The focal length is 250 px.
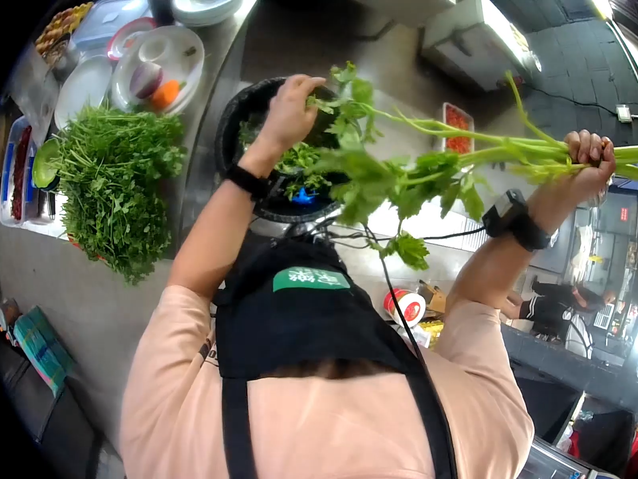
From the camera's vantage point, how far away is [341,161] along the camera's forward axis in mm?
211

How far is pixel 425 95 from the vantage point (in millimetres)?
1752

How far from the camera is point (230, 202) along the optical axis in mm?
290

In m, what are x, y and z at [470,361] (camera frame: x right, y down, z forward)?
(0.175, 0.147, 0.223)

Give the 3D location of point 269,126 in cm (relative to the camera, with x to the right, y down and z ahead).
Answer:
(-7.2, -15.6, 31.2)

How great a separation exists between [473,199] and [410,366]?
0.194 metres

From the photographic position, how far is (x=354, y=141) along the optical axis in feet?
0.709

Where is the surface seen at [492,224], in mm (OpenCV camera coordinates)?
(224, -20, 261)

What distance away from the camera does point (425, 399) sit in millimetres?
179

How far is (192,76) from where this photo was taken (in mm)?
472

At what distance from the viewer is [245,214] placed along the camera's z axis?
1.016 ft

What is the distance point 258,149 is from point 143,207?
0.262 metres

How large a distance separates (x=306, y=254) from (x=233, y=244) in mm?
229

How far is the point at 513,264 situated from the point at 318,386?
0.298 metres

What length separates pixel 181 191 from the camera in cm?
51.8

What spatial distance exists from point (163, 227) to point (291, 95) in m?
0.366

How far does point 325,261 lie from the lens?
50.7 cm

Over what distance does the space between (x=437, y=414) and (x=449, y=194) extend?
0.232 meters
